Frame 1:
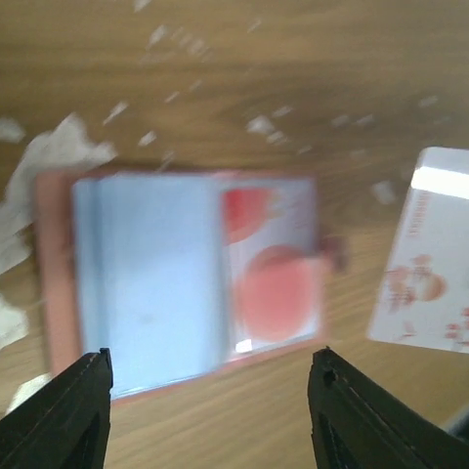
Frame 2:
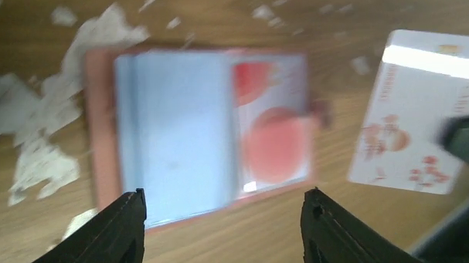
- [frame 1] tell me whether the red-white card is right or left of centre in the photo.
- Right
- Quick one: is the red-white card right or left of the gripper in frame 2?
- Right
